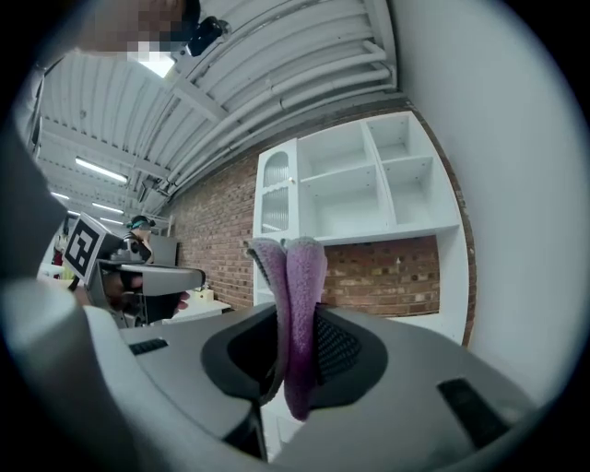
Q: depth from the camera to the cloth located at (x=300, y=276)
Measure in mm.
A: I'd estimate 93 millimeters.
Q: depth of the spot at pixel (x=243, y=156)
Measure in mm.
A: I'd estimate 1612 millimeters.
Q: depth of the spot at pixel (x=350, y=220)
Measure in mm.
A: I'd estimate 813 millimeters.
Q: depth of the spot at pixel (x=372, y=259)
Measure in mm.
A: I'd estimate 782 millimeters.
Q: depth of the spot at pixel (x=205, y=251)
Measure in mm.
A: I'd estimate 1615 millimeters.
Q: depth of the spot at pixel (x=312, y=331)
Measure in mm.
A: I'd estimate 85 millimeters.
